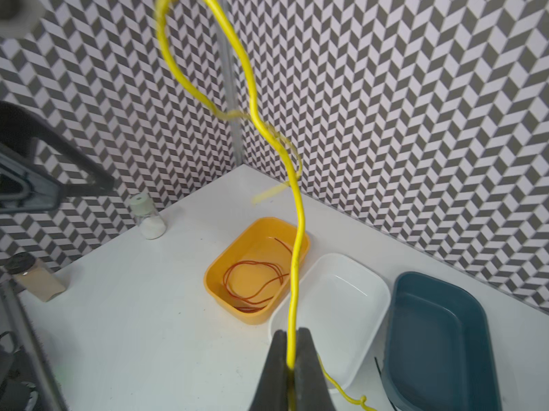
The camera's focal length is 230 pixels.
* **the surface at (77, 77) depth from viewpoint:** 535 mm
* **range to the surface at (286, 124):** 736 mm
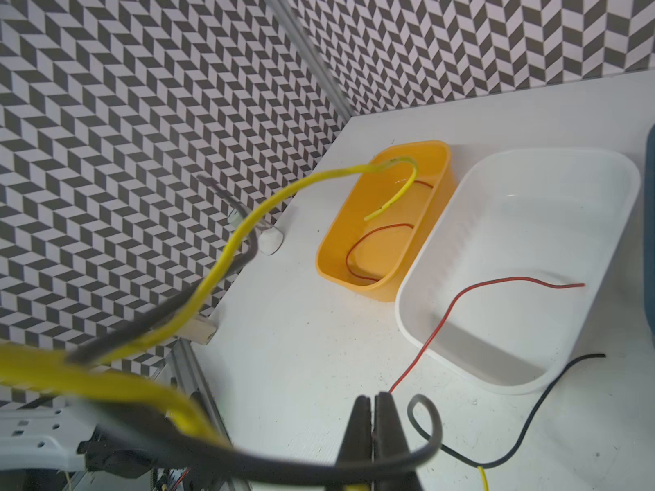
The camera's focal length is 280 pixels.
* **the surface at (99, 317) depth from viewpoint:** 653 mm
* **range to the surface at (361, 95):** 756 mm
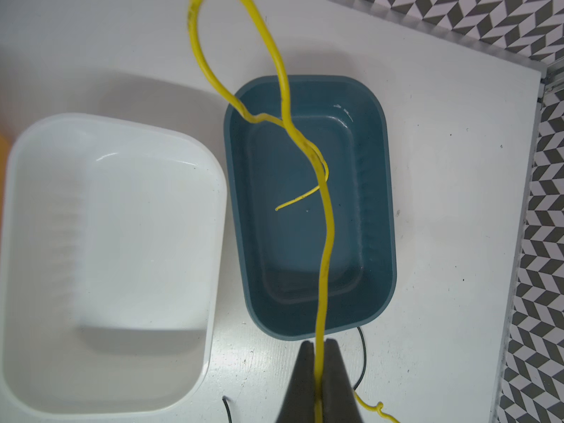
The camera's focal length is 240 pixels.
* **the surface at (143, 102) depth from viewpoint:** 293 mm
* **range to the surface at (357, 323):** 252 mm
